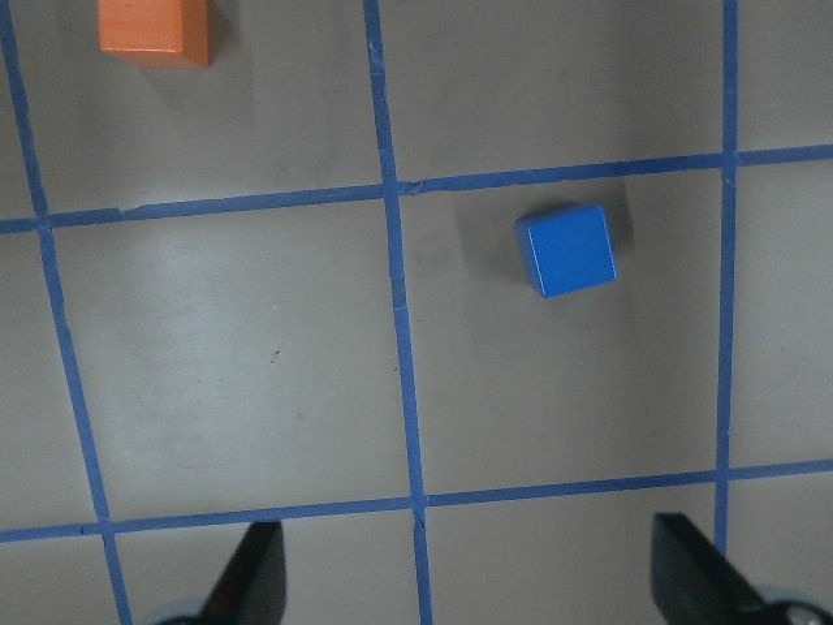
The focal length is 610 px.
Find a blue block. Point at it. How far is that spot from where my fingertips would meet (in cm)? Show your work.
Where the fingertips would meet: pixel (463, 530), depth ≈ 16.0 cm
Blue block: pixel (565, 241), depth ≈ 38.1 cm
Ahead = object depth - fingertip depth = 38.1 - 16.0 = 22.1 cm
Right of the fingertips ≈ 8.0 cm
Down from the fingertips ≈ -10.2 cm
Total distance = √(ahead² + right² + down²) = √(22.1² + 8.0² + (-10.2)²) = 25.6 cm
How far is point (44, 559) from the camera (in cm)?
47.9
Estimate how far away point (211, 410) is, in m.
0.455
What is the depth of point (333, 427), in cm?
45.9
